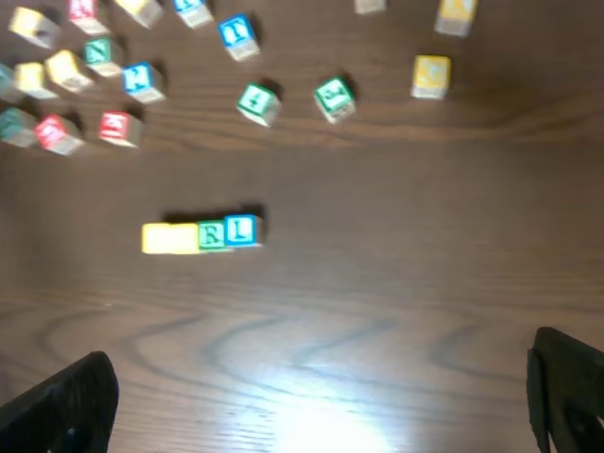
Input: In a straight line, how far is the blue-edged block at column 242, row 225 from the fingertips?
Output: around 325 mm
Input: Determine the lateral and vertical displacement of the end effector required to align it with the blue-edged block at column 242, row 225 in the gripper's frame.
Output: left 70 mm, then down 101 mm
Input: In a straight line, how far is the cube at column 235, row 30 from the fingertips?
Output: around 421 mm
